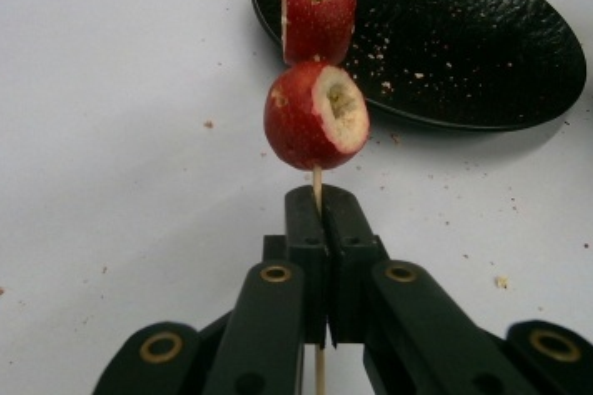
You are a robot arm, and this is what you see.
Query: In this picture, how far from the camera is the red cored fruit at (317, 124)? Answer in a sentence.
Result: From the viewpoint of this photo, the red cored fruit at (317, 124) is 3.4 in away.
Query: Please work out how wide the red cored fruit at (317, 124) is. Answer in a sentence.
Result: The real-world width of the red cored fruit at (317, 124) is close to 1.0 in.
